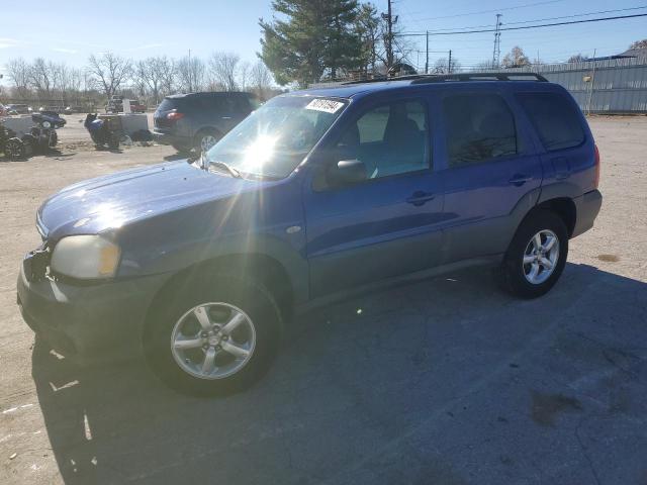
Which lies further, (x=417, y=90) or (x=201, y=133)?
(x=201, y=133)

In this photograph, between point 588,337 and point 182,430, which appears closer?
point 182,430

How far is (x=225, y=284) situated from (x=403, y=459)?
1.34 meters

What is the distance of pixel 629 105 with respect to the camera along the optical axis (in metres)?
29.1

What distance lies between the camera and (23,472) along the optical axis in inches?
95.2

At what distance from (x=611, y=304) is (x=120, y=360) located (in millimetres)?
3854

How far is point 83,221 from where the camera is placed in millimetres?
2816

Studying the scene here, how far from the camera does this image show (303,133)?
11.2ft

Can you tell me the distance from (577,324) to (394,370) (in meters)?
1.64

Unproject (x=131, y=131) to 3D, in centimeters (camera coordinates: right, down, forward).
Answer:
(-759, -439, 1936)

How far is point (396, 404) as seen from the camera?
2.91 metres

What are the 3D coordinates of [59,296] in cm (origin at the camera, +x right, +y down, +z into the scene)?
(-141, 29, 260)

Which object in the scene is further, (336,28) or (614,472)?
(336,28)

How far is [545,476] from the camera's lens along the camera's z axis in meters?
2.35

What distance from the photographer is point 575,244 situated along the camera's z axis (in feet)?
18.9

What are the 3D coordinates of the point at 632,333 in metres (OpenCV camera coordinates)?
(2.33, 0.69, 3.68)

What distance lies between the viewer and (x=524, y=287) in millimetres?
4203

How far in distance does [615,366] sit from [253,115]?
3.33m

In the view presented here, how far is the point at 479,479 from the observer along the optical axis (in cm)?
234

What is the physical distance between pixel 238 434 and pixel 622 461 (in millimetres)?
1968

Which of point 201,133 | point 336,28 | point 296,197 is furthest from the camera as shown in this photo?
point 336,28

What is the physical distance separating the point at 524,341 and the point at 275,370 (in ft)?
6.03

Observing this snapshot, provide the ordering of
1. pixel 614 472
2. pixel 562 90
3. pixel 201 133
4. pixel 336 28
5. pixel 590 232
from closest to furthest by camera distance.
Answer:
pixel 614 472 → pixel 562 90 → pixel 590 232 → pixel 201 133 → pixel 336 28
